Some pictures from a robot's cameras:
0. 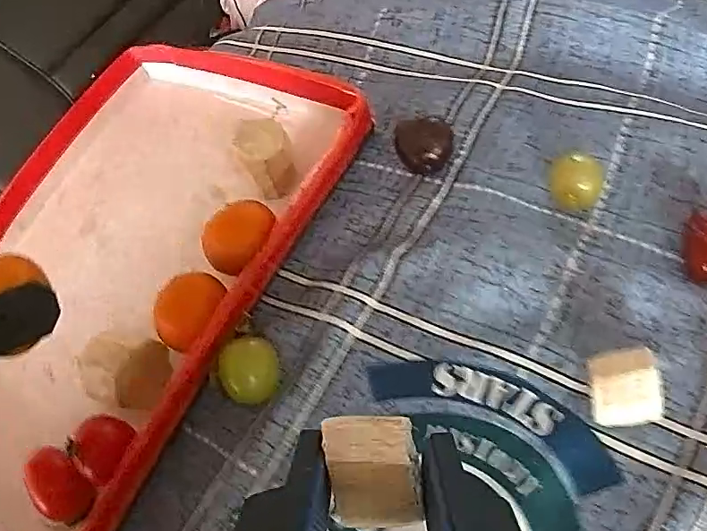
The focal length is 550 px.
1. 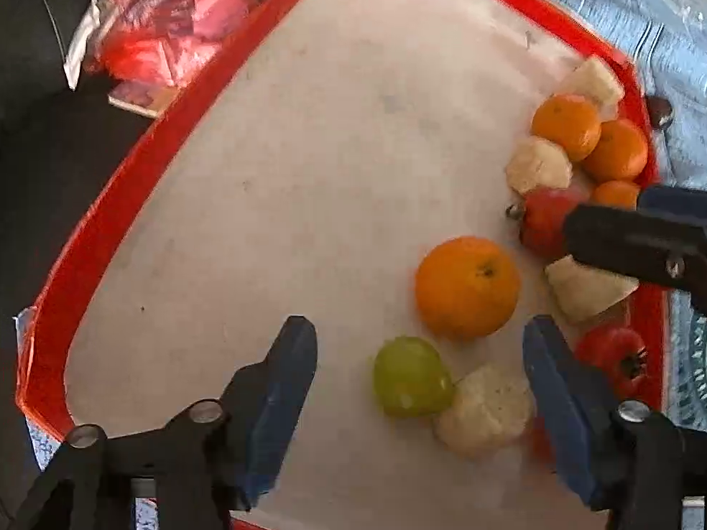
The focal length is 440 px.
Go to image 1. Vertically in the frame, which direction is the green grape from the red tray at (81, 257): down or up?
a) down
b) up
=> a
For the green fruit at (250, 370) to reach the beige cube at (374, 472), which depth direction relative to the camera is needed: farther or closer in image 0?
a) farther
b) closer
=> b
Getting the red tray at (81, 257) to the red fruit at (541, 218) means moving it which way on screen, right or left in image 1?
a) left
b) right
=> b
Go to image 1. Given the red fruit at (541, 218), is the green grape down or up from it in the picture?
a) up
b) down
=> b
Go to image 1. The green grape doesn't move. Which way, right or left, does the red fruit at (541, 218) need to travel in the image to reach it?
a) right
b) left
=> b
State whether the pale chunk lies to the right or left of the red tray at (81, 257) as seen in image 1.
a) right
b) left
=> a
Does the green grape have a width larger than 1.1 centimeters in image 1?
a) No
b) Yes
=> b
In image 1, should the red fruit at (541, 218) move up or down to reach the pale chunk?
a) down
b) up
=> a
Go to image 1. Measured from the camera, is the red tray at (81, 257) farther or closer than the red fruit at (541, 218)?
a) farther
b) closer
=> b
